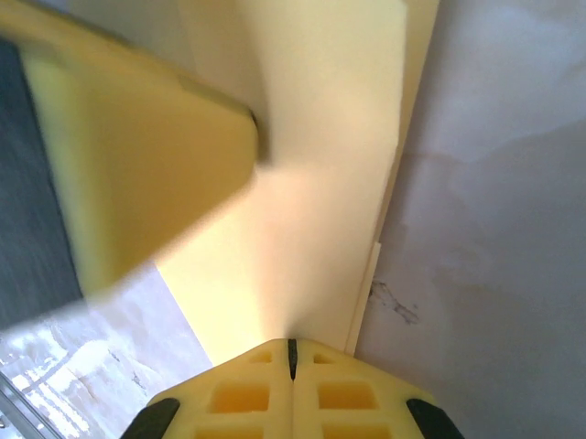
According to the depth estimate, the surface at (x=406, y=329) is 7cm from the camera.
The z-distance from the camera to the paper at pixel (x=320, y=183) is 7cm.
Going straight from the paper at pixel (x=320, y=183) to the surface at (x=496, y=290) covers 4cm.
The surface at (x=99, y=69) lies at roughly 4cm from the camera.
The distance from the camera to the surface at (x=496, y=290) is 6cm.
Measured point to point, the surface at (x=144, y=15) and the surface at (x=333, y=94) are 5cm apart.
